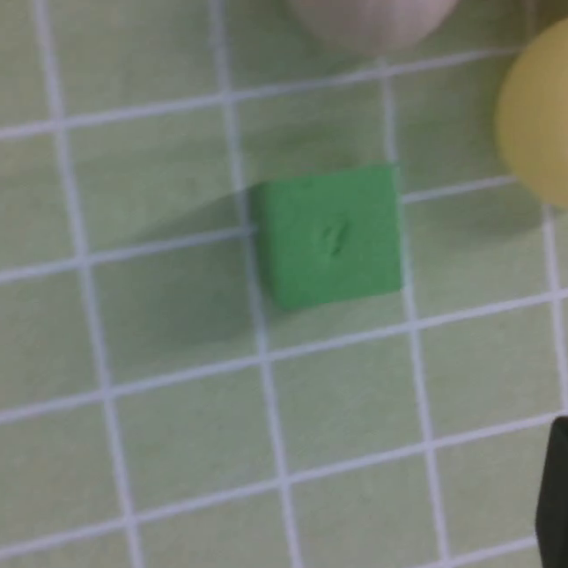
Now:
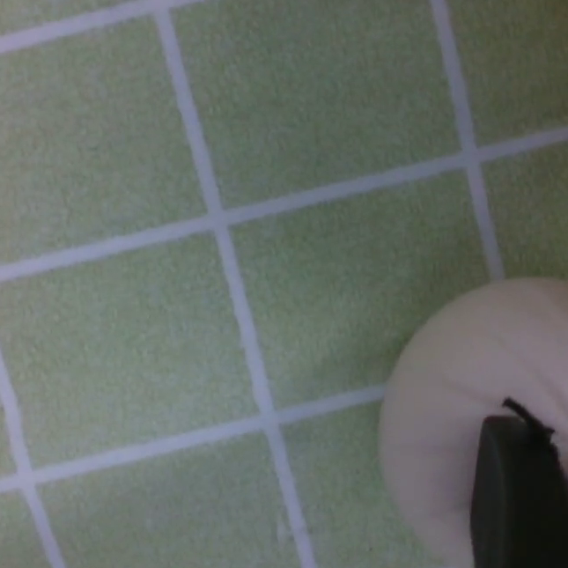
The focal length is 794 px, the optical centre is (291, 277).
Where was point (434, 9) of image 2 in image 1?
out of view
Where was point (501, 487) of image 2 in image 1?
on the gripper
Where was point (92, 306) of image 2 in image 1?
out of view
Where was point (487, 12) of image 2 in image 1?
out of view
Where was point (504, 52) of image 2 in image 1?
out of view
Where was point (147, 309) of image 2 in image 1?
out of view
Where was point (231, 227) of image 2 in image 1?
out of view
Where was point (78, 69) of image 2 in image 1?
out of view
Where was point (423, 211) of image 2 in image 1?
out of view
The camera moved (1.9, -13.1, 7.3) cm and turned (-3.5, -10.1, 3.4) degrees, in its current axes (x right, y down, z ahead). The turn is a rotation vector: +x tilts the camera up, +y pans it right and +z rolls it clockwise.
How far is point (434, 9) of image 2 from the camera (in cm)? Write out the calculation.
Same point in image 1: out of view, so can't triangulate
Depth ≈ 14.4 cm
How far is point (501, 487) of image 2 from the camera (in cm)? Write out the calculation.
Same point in image 1: it moves with the camera, so can't triangulate
Depth ≈ 9.7 cm
